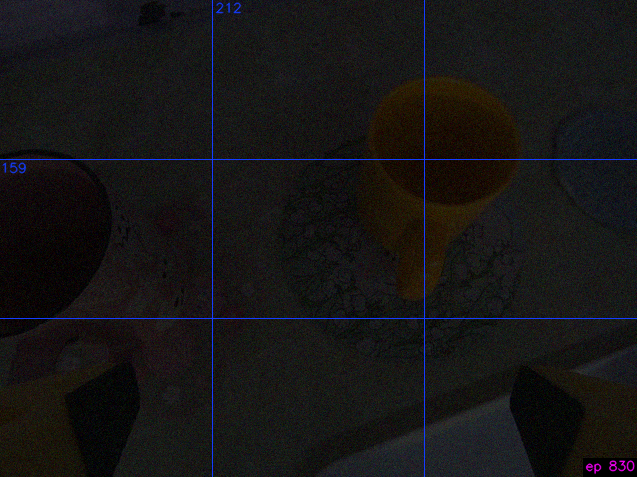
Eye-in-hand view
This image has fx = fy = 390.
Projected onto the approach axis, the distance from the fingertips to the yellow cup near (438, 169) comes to 21.1 cm.
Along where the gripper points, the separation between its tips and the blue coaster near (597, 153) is 23.8 cm.
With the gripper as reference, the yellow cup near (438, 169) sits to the right.
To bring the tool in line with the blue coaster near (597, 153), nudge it right.
